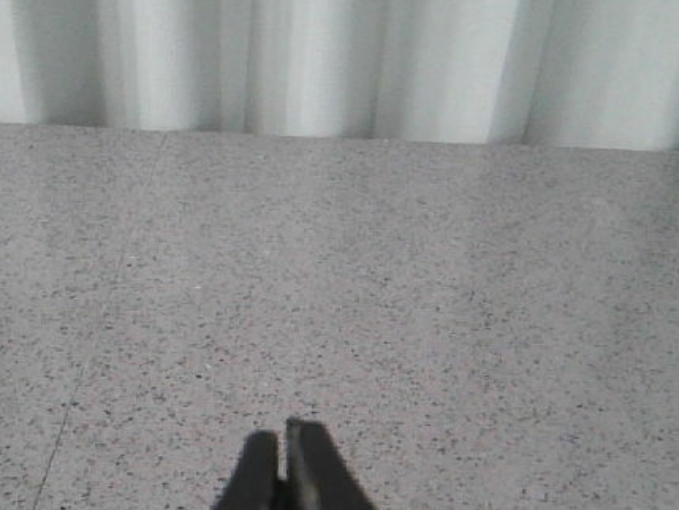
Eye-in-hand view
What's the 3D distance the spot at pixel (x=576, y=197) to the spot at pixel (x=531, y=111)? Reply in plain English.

Approximately 14.0 centimetres.

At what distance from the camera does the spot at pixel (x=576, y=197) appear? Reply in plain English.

Maybe 61.5 centimetres.

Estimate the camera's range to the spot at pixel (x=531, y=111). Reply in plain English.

Looks like 72.5 centimetres.

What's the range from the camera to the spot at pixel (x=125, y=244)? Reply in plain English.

Its depth is about 49.7 centimetres.

